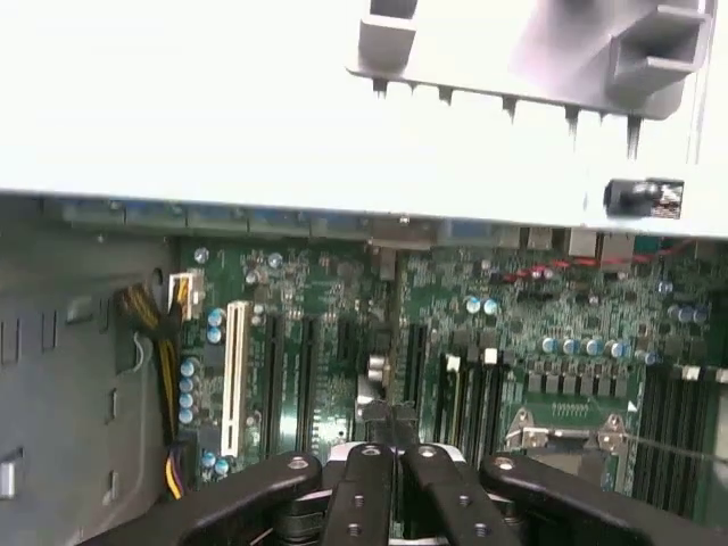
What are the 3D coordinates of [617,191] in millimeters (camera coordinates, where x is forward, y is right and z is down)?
(107, 62, -21)

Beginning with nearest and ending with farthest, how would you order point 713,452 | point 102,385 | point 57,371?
point 57,371
point 102,385
point 713,452

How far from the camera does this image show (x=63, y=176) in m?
0.103

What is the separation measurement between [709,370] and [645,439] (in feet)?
0.177

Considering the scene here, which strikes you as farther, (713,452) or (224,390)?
(713,452)

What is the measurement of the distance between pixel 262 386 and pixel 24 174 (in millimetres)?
179

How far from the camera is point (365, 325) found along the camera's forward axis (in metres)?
0.258

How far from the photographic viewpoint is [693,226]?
0.359 feet

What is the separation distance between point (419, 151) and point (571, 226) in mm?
42

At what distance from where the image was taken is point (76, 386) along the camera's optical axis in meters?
0.172

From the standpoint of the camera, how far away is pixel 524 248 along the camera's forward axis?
0.841 feet

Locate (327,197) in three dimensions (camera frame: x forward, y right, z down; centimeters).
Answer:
(10.6, -0.8, -1.9)

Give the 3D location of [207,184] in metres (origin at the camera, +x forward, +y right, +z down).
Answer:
(0.104, -0.036, -0.022)

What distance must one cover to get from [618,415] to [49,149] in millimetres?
301

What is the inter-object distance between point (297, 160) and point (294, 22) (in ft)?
0.675

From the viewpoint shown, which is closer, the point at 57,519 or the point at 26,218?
the point at 26,218

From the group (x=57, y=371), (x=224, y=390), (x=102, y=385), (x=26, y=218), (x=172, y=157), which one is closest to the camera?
(x=172, y=157)

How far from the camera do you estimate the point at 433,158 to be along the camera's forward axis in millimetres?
105

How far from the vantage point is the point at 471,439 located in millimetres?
262

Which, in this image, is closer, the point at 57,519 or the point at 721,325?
the point at 57,519

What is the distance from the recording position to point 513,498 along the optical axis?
0.310ft

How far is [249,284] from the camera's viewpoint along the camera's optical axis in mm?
253

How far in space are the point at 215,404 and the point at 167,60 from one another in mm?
205
